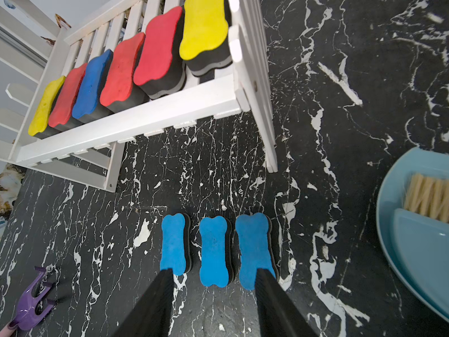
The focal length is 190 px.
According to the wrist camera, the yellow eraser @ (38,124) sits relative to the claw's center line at 38 mm up.
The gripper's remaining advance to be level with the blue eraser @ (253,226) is 99 mm.
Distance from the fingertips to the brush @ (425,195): 199 mm.
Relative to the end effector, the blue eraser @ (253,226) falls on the right.
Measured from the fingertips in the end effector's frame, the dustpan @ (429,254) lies 168 mm to the right, 33 mm down and 44 mm forward.
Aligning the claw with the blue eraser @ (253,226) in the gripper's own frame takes 42 mm to the right and 56 mm down.
